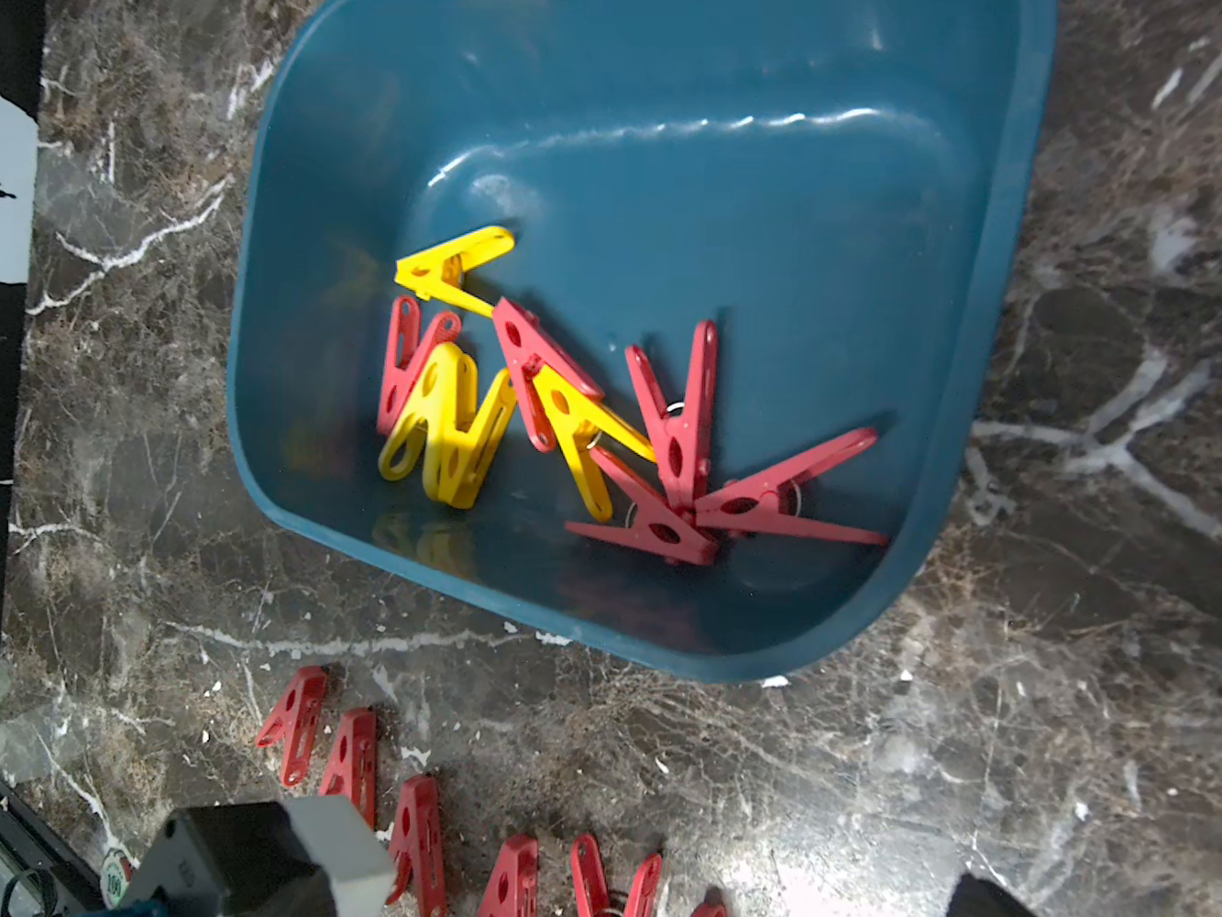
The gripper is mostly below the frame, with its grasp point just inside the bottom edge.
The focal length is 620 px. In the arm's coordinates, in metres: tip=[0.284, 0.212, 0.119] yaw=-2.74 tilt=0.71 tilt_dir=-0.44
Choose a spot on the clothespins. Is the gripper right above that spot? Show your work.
Clothespins: at (679, 414)
Going straight down, the gripper lands at: (814, 746)
Offset right in the image ~ -0.042 m
Offset up in the image ~ 0.099 m
Image right, in the arm's axes = (cos(yaw), sin(yaw)) = (cos(-2.74), sin(-2.74)) = (-0.920, -0.391)
Image up, in the arm's axes = (-sin(yaw), cos(yaw)) = (0.391, -0.920)
Move = offset right * image right + offset up * image up = -0.042 * (-0.920, -0.391) + 0.099 * (0.391, -0.920) = (0.077, -0.075) m
Target = tip + move = (0.284, 0.212) + (0.077, -0.075) = (0.361, 0.137) m
Length of the move = sqrt(0.077**2 + (-0.075)**2) = 0.107 m
Lined up (within 0.02 m)? 0.107 >= 0.02, so no
